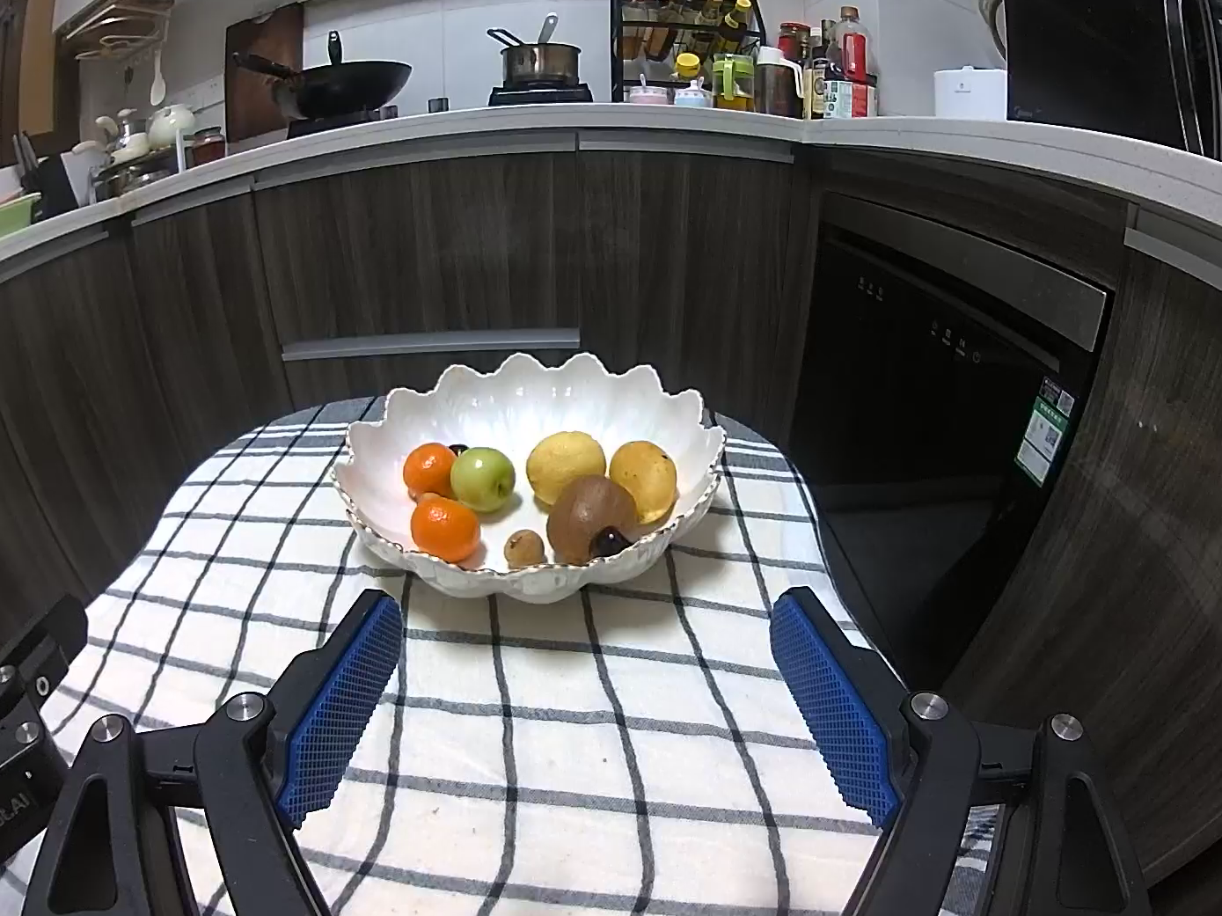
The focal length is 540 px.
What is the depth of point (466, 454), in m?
0.399
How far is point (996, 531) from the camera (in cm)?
40.9
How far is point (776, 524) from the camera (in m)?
0.404
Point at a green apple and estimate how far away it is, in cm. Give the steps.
Location: (483, 479)
Edge pixels: (482, 447), (482, 516)
Size in pixels = 516 - 447 = 69 px
True size: about 5.1 cm
Depth = focal length * true size / size in pixels = 540 * 5.1 / 69 = 39.9 cm
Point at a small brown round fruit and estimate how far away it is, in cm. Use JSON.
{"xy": [525, 549], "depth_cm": 34.9}
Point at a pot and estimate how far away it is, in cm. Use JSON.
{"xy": [543, 62], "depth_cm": 88.7}
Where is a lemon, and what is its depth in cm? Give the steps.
Location: (567, 467)
Edge pixels: (529, 483), (598, 442)
Size in pixels = sqrt((598 - 529)^2 + (483 - 442)^2) = 80 px
True size: about 5.9 cm
Depth = focal length * true size / size in pixels = 540 * 5.9 / 80 = 39.8 cm
